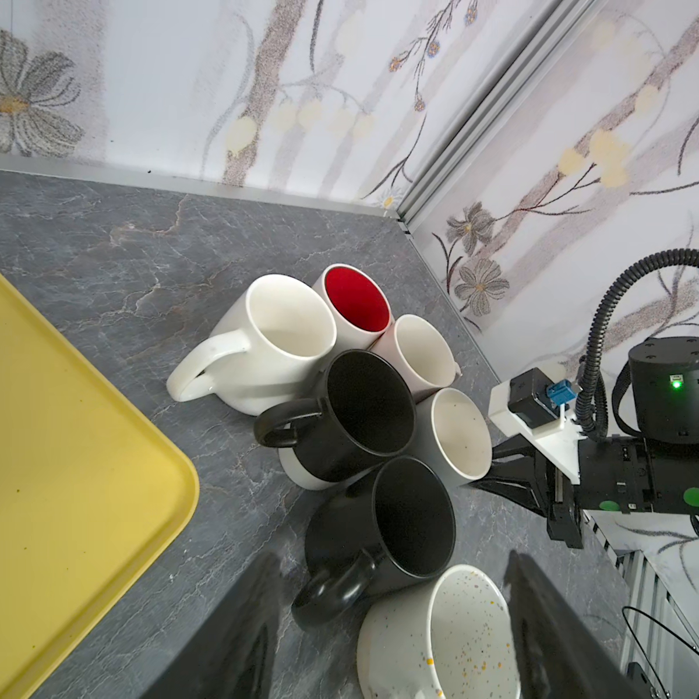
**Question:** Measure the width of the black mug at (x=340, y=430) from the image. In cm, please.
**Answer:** 7.0

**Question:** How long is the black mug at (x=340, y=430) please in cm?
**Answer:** 12.3

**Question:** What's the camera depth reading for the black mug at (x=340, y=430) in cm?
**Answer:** 27.2

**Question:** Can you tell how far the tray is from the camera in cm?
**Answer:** 22.3

